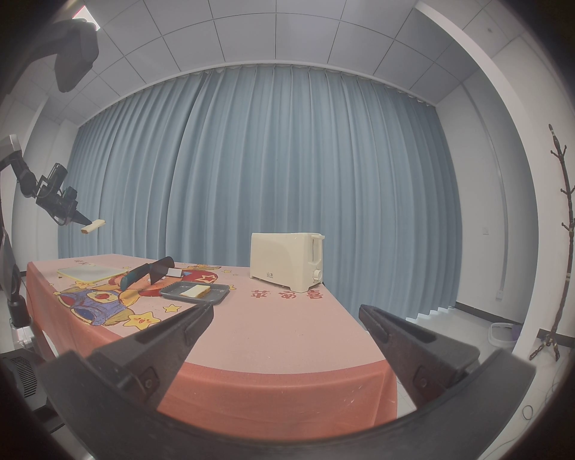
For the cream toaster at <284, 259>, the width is 150 mm.
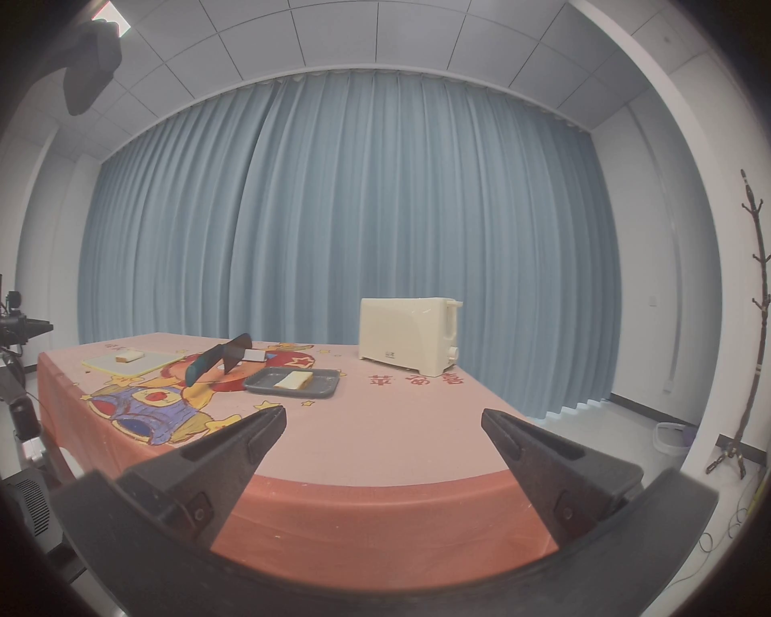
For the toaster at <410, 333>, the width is 151 mm.
